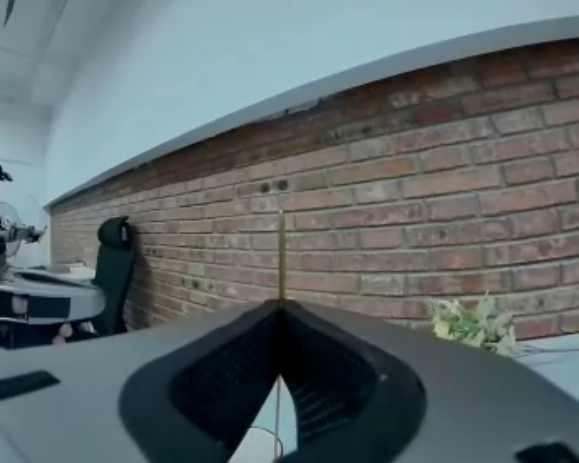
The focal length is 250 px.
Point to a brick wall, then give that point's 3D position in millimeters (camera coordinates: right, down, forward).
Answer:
(457,196), at (388, -67, 518)

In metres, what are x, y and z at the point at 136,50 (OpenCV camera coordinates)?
(-0.920, -1.018, 1.101)

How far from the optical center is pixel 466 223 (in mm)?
514

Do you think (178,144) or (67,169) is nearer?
(178,144)

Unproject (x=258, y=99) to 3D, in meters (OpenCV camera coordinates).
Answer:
(-0.088, -0.364, 0.632)

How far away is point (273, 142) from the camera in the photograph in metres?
0.779

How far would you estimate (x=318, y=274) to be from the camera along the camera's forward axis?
0.726 meters

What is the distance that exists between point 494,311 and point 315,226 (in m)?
0.475

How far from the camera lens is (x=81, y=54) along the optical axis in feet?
6.395

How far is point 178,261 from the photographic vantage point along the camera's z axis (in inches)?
43.06

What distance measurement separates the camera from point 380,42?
44.0 cm

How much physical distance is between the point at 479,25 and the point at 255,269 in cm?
89.3

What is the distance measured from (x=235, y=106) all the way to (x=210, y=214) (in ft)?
1.451

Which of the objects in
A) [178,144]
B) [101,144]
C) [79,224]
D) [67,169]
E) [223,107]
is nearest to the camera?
[223,107]

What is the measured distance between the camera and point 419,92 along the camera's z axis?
53.0cm

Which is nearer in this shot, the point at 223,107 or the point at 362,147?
the point at 362,147

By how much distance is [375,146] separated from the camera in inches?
23.97

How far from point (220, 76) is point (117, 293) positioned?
1129 mm
